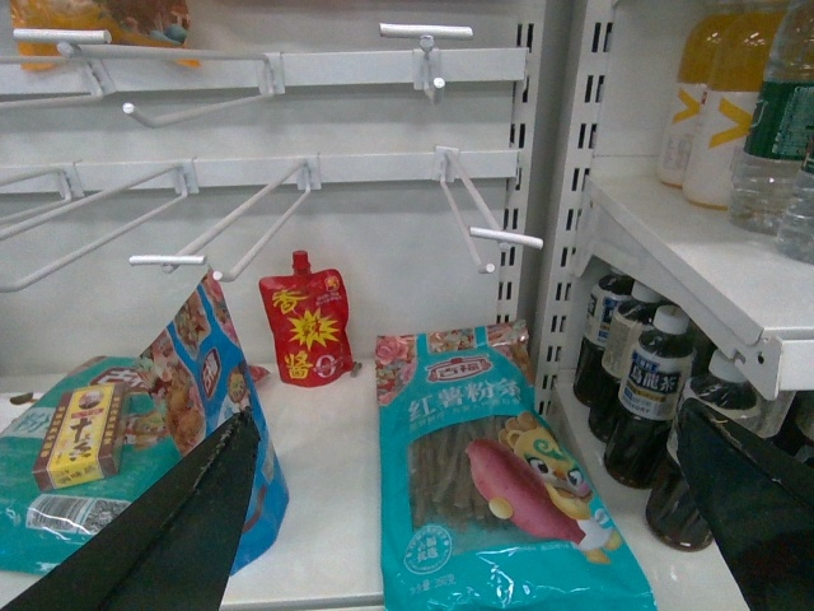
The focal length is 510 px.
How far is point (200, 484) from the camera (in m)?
0.08
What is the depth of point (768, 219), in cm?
41.2
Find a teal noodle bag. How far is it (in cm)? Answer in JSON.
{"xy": [496, 522], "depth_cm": 41.7}
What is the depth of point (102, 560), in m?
0.06
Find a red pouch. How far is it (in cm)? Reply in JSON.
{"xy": [307, 302], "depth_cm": 60.4}
